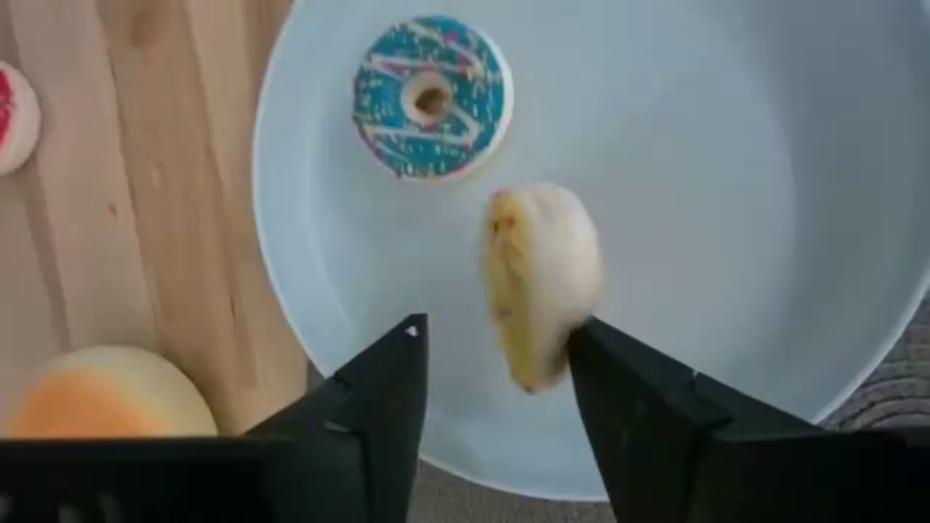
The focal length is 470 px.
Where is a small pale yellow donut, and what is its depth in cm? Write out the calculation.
Pixel: (541, 298)
Edges: (531, 186), (559, 380)
Size in pixels = √((559 - 531)² + (380 - 186)²) = 196 px
True size ≈ 4.5 cm
Distance = focal length · true size / size in pixels = 470 · 4.5 / 196 = 10.8 cm
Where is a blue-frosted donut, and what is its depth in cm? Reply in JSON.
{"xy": [429, 95], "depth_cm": 13.6}
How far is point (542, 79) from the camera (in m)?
0.145
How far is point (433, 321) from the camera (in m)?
0.156
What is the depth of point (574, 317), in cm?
10.2
